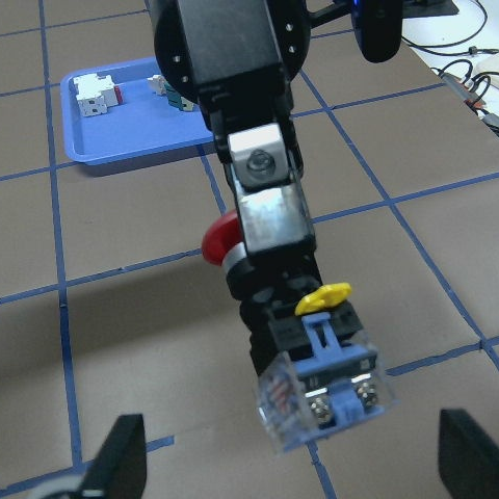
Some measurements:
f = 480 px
[request] gripper to the button near (x=324, y=298) move?? left right up down fwd back
A rough figure will do.
[reply] 3 cm to the right, 2 cm up and 11 cm forward in the gripper frame.
